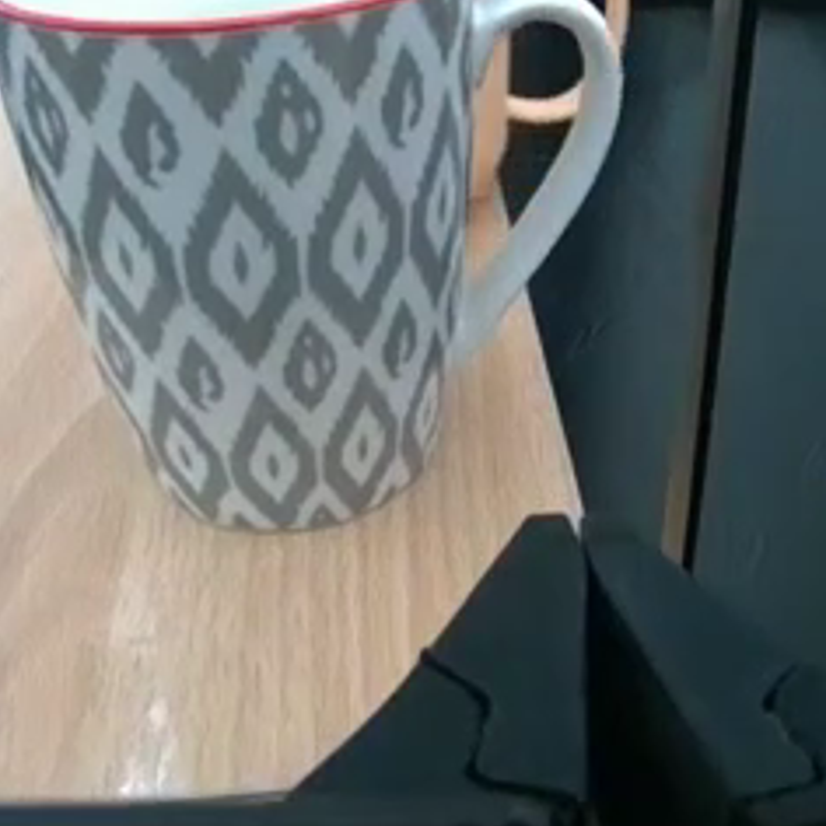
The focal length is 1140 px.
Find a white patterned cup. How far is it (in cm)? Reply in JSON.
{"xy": [243, 47], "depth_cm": 16.6}
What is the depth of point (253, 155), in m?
0.17
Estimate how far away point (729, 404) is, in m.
0.34
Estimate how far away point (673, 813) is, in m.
0.07
